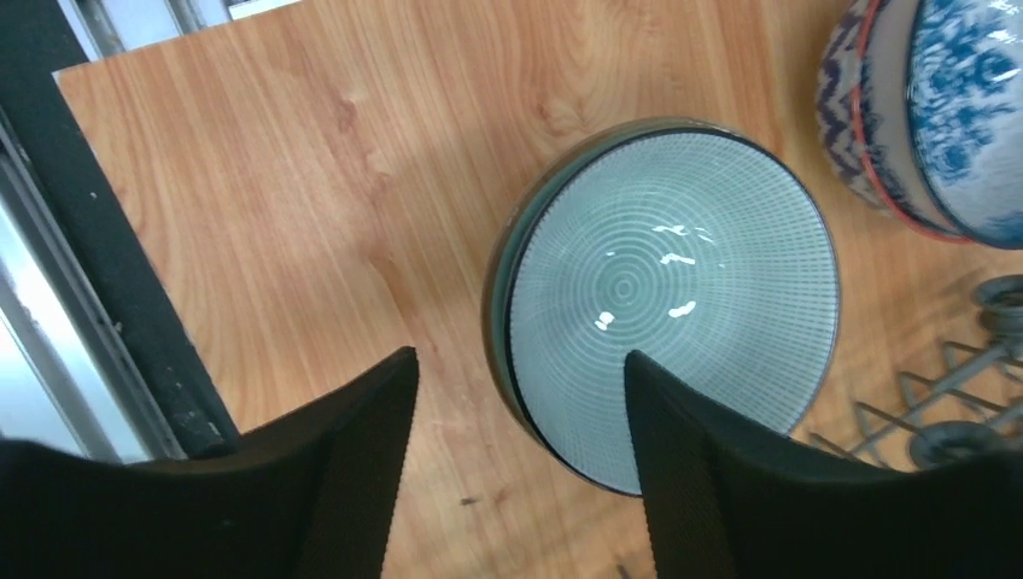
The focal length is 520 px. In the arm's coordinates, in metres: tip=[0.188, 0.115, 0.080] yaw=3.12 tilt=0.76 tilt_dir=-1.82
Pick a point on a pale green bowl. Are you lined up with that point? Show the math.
Pale green bowl: pixel (668, 291)
Going straight down, the gripper lands at: (483, 315)
Offset right in the image ≈ 0.064 m
Offset up in the image ≈ 0.015 m
Image right, in the arm's axes = (cos(yaw), sin(yaw)) = (cos(3.12), sin(3.12)) = (-1.000, 0.022)
Image up, in the arm's axes = (-sin(yaw), cos(yaw)) = (-0.022, -1.000)
Move = offset right × image right + offset up × image up = 0.064 × (-1.000, 0.022) + 0.015 × (-0.022, -1.000) = (-0.064, -0.014) m
Target = tip + move = (0.188, 0.115) + (-0.064, -0.014) = (0.124, 0.101) m
Length of the move = √((-0.064)² + (-0.014)²) = 0.066 m
Lined up (within 0.02 m)? 0.066 ≥ 0.02, so no
